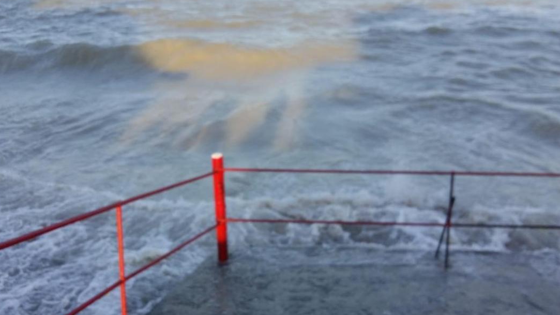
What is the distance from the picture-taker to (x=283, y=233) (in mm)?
8484

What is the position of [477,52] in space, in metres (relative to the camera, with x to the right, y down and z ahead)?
(5.73, -3.05, 20.37)

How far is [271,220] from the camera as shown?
6.84m

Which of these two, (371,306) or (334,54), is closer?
(371,306)

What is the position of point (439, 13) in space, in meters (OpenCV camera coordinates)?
(6.05, -5.46, 26.61)

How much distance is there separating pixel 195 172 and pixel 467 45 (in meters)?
12.7

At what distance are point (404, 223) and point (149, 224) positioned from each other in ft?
12.5

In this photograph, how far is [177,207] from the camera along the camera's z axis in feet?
31.6

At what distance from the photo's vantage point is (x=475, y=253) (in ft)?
23.9

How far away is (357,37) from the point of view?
74.3 ft

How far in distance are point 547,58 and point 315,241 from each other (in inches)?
554

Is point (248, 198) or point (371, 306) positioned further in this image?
point (248, 198)

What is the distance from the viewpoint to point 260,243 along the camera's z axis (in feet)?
26.5

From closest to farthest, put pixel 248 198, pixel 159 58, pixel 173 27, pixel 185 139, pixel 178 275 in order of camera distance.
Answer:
pixel 178 275 → pixel 248 198 → pixel 185 139 → pixel 159 58 → pixel 173 27

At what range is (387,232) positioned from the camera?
8486 mm

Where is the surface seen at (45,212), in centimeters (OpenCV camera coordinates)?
(-322, 76, 945)

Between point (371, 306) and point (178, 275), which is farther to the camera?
point (178, 275)

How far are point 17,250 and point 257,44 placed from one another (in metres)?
15.1

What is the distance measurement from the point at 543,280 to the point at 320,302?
2194mm

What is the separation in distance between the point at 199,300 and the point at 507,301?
2.65 m

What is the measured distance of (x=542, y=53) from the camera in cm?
2016

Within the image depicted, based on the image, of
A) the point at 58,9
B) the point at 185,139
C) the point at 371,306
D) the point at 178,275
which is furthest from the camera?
the point at 58,9

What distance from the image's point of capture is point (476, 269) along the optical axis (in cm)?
676
